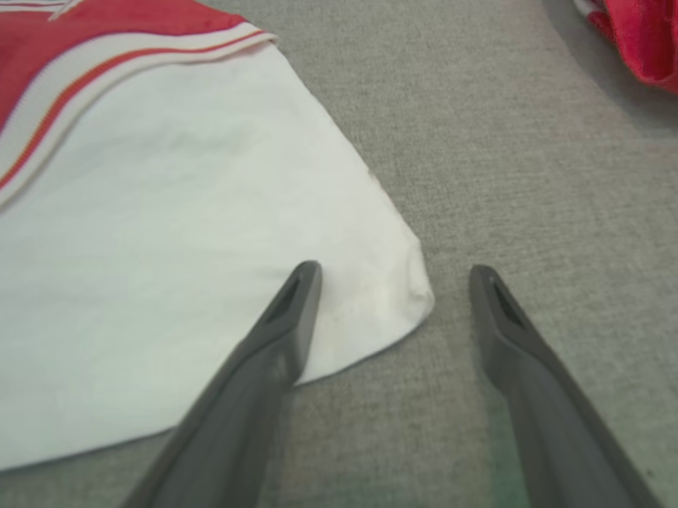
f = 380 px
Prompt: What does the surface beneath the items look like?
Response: It is a plain grey surface that looks like woven fabric.

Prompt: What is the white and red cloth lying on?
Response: The white and red cloth is lying on a grey fabric surface.

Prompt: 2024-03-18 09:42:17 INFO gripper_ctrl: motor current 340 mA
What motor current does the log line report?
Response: The log line reports a motor current of 340 mA.

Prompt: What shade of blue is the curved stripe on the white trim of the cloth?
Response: The curved stripe on the white trim is red, not blue.

Prompt: Compare the spot at column 138, row 250 with the point at column 281, row 29: which one is closer to the camera?
Response: The spot at column 138, row 250.

